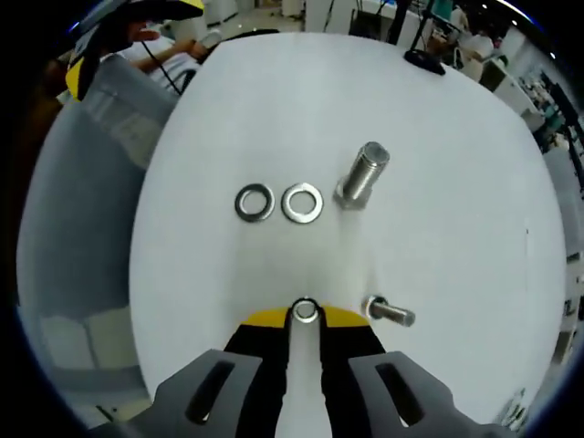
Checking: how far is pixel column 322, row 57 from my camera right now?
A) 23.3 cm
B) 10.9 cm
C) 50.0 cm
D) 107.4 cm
A
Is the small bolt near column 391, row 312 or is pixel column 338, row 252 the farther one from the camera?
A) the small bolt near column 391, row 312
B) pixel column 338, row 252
B
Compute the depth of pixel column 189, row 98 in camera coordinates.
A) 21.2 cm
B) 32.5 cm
A
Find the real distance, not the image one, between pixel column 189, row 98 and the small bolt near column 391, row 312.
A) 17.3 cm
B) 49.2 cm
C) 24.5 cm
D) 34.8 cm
D
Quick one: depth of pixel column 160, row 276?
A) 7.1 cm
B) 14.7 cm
B
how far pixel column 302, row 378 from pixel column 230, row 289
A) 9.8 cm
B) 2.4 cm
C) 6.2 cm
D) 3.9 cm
A
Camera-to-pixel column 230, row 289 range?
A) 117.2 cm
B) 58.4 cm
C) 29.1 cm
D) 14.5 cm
D
